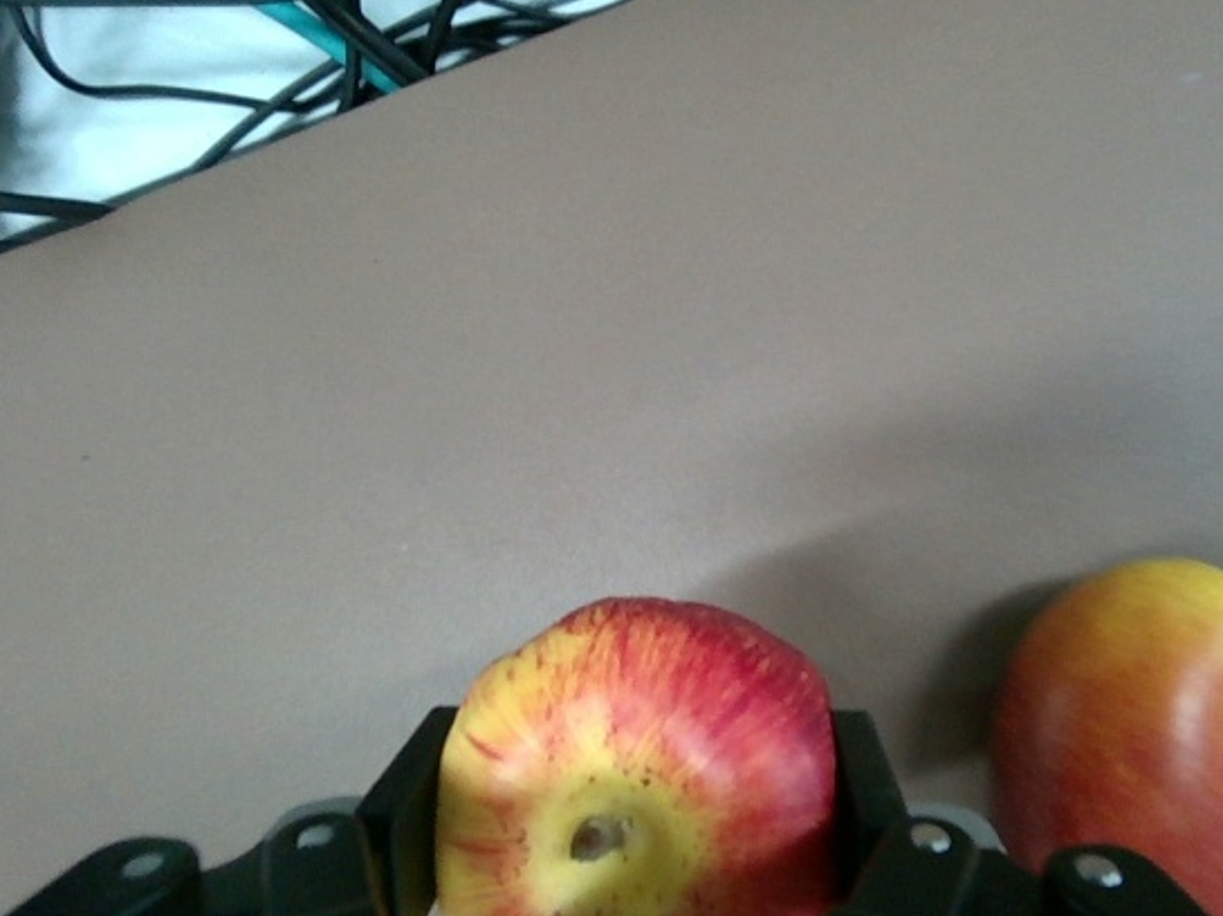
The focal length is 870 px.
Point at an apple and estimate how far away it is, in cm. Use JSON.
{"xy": [638, 786], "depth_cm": 12.3}
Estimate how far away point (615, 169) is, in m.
0.28
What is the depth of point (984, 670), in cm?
24.5
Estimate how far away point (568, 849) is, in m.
0.12
